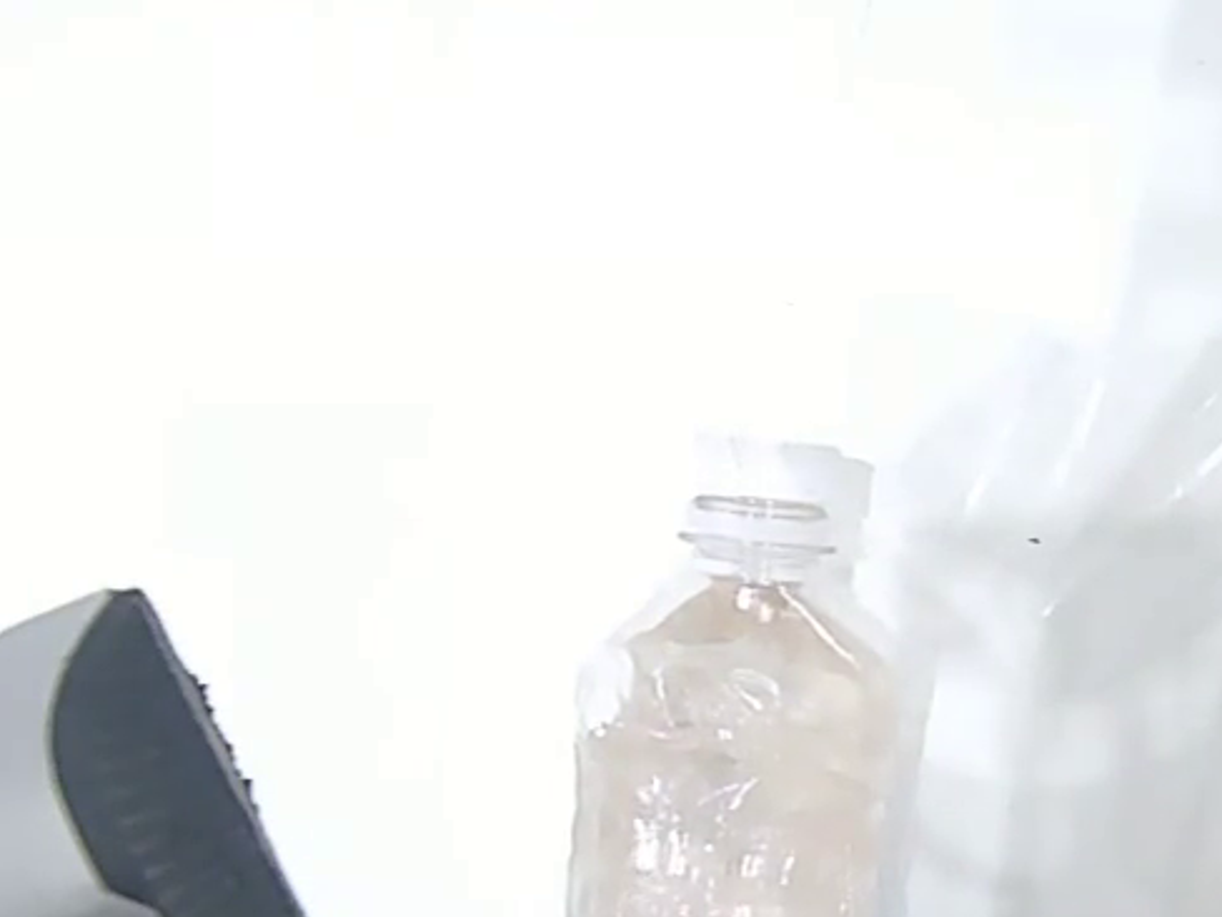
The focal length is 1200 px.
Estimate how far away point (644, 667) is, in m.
0.264
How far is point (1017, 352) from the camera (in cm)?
26.4
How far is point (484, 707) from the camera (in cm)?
28.6
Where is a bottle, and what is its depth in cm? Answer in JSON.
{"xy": [739, 725], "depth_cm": 25.7}
